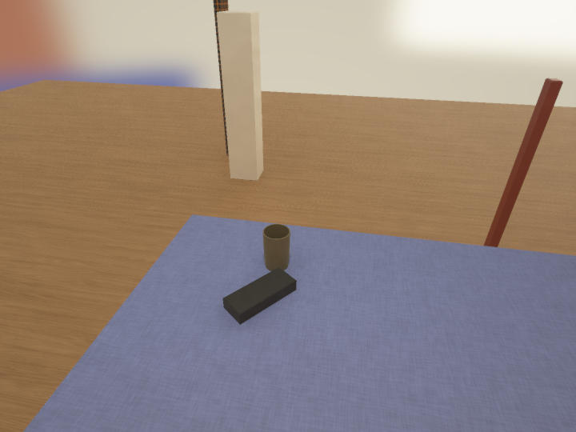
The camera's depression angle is 32 deg.
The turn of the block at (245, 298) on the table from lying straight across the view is 41 deg.
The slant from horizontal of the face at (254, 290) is 0 deg.
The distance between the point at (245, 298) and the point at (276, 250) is 4 inches.
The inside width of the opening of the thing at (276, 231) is 2 inches.
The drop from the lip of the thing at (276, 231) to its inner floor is 3 inches.
